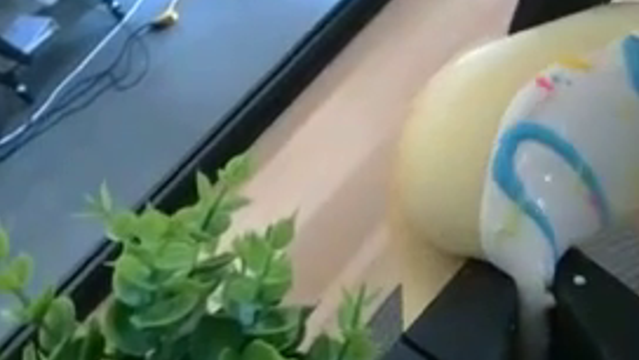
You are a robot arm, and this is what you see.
further back: the spot at column 243, row 295 or the spot at column 473, row 15: the spot at column 473, row 15
the spot at column 15, row 123 or the spot at column 628, row 356 in front: the spot at column 628, row 356
distance camera to the spot at column 308, row 132: 51.8 centimeters
camera range to the spot at column 308, row 123: 52.9 centimeters
the spot at column 240, row 137 depth: 55.5 centimeters
direct distance the spot at column 243, row 295–the spot at column 473, row 15: 37.7 centimeters
